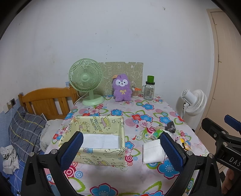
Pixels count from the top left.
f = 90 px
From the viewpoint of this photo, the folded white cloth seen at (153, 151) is 10.9 inches away.
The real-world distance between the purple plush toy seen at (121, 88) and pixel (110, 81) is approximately 5.9 inches.
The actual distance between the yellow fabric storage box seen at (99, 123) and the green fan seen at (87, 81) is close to 11.7 inches.
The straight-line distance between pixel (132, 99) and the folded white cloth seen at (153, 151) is 19.3 inches.
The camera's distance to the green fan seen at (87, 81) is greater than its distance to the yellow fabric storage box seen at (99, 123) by 6.6 inches.
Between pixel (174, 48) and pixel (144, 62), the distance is 14.5 inches.
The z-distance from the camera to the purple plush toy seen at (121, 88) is 26.5 inches.
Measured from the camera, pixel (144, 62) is 28.0 inches away.
